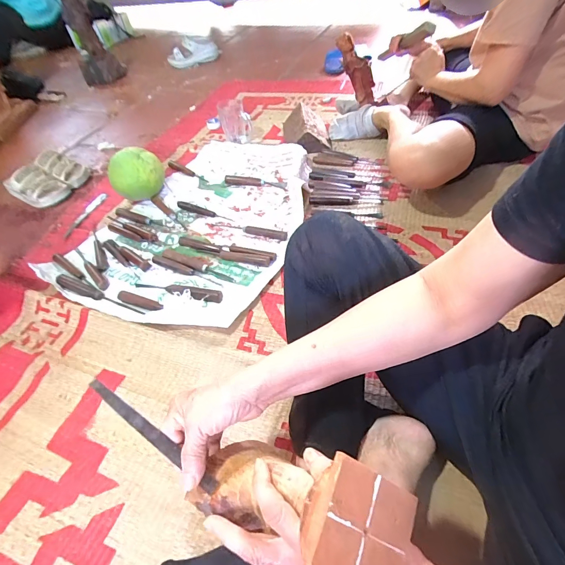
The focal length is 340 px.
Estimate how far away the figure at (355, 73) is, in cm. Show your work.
Edge pixels: (345, 31), (369, 104)
Real size ≈ 21.3 cm
Apparent size = √((369 - 345)² + (104 - 31)²) = 77 px
Distance from the camera = focal length × real size / apparent size = 340 × 21.3 / 77 = 94.1 cm
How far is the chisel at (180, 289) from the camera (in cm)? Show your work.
Edge pixels: (133, 283), (222, 298)
Real size ≈ 17.9 cm
Apparent size = √((222 - 133)² + (298 - 283)²) = 90 px
Distance from the camera = focal length × real size / apparent size = 340 × 17.9 / 90 = 67.6 cm
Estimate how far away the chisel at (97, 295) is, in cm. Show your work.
Edge pixels: (56, 277), (140, 313)
Real size ≈ 18.4 cm
Apparent size = √((140 - 56)² + (313 - 277)²) = 91 px
Distance from the camera = focal length × real size / apparent size = 340 × 18.4 / 91 = 68.7 cm
